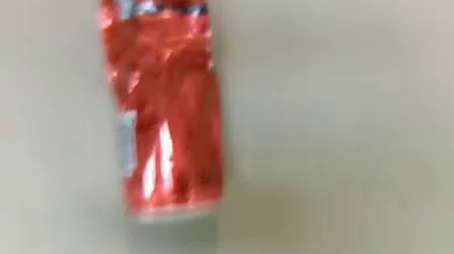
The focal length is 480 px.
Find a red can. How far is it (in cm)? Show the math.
Position in the image: (153, 8)
Endpoints: (112, 91), (217, 78)
Span in the image = √((217 − 112)² + (91 − 78)²) = 106 px
Physical span ≈ 5.3 cm
Depth = focal length × physical span ÷ span in the image = 480 × 5.3 ÷ 106 = 24.0 cm
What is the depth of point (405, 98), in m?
0.26
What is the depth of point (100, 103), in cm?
27.2
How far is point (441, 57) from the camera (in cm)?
25.8
